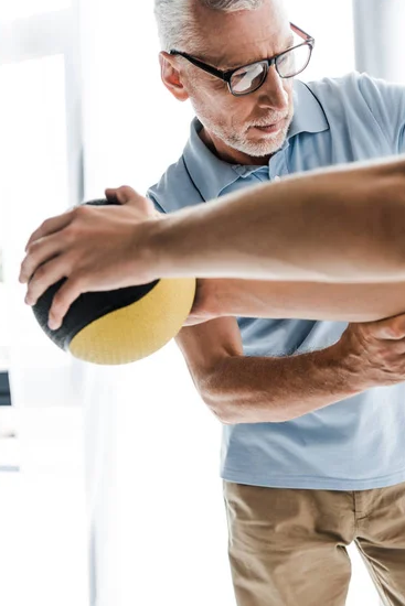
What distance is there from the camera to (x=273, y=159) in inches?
66.6

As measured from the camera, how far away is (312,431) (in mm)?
1678

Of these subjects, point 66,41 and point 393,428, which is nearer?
point 393,428

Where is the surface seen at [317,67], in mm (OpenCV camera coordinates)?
(326, -668, 2291)

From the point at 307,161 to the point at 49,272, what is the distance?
2.96 ft

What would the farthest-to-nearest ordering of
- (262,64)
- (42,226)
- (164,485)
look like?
(164,485)
(262,64)
(42,226)

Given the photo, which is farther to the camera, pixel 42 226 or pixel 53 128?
pixel 53 128

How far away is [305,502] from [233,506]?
0.60 feet

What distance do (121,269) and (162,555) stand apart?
1.95 metres

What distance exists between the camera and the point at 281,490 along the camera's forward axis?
171cm

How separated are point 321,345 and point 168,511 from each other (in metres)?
1.15

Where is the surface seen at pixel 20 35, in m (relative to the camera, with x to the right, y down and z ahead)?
(-0.61, -0.89, 2.70)

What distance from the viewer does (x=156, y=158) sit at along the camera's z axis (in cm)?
254

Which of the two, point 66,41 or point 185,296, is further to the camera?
point 66,41

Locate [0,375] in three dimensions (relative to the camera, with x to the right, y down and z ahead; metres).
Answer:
(-0.72, 0.26, 2.90)

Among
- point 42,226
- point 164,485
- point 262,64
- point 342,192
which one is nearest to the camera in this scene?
point 342,192

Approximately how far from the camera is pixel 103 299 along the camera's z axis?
1.07 meters

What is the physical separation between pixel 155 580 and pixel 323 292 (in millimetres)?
1777

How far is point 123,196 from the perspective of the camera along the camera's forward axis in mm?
1118

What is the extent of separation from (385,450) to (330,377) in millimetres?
299

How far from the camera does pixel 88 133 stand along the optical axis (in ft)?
8.55

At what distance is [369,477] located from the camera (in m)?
1.65

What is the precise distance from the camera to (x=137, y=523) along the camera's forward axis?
2648 millimetres
